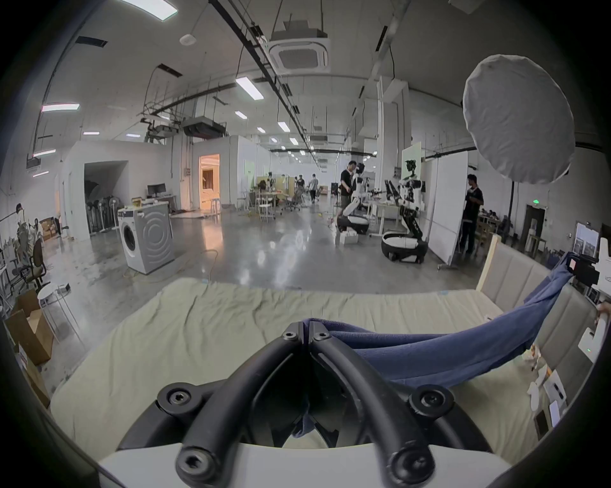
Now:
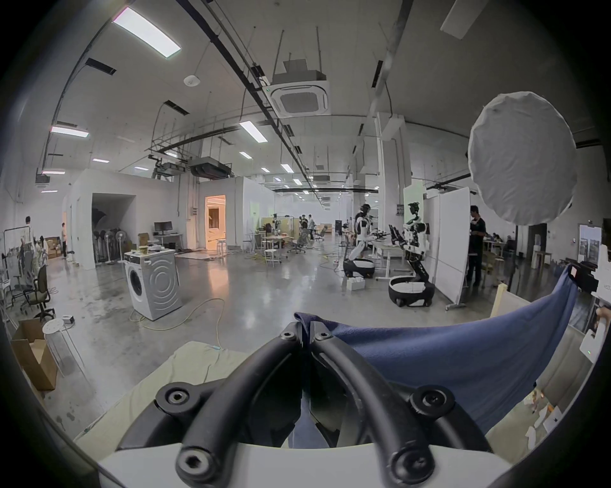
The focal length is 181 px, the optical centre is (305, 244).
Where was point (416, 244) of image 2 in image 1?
[411, 200]
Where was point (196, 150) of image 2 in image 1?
[189, 110]
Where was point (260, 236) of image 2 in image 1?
[255, 194]
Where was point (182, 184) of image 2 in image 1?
[175, 146]
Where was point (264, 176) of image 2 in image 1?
[260, 137]
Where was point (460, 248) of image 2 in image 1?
[455, 209]
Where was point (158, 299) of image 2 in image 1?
[151, 252]
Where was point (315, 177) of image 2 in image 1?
[312, 138]
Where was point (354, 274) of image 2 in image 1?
[348, 228]
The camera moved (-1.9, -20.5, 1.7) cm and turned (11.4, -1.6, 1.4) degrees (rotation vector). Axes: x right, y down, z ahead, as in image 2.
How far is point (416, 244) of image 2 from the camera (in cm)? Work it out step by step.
In image 1: (411, 200)
Lens distortion: too large to triangulate
Depth by eye ~ 225.2 cm
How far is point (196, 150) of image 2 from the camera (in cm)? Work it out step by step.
In image 1: (189, 110)
Lens distortion: too large to triangulate
Depth by eye ~ 567.0 cm
